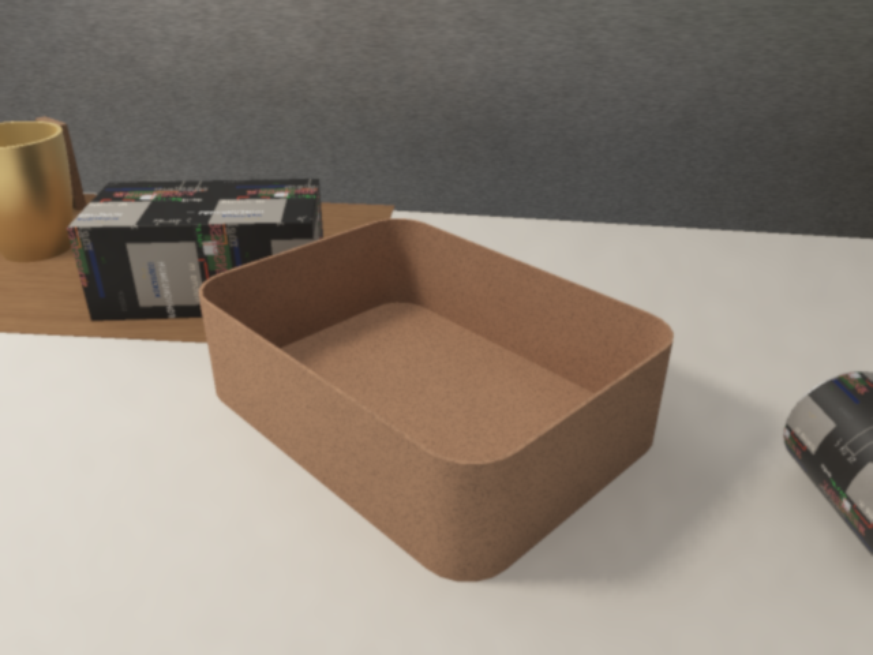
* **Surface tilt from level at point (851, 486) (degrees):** 79
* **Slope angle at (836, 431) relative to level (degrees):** 56
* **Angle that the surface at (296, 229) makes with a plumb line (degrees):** 2
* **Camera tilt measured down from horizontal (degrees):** 30
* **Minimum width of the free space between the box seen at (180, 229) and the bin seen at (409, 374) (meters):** 0.023
